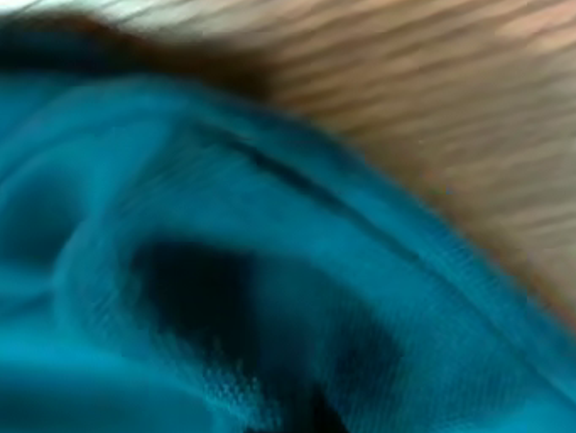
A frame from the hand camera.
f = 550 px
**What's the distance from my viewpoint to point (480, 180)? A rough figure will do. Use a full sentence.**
From the lens, point (480, 180) is about 10 cm away.

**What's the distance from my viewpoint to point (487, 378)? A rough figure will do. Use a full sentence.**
From the lens, point (487, 378) is about 11 cm away.

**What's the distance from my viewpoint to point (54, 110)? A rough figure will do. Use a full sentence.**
From the lens, point (54, 110) is about 10 cm away.

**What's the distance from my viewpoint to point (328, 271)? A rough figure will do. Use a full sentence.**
From the lens, point (328, 271) is about 11 cm away.

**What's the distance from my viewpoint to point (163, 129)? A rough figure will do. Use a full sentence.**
From the lens, point (163, 129) is about 10 cm away.

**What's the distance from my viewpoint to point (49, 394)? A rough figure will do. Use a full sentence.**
From the lens, point (49, 394) is about 14 cm away.

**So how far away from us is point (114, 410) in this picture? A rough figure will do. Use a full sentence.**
Looking through the camera, point (114, 410) is about 13 cm away.

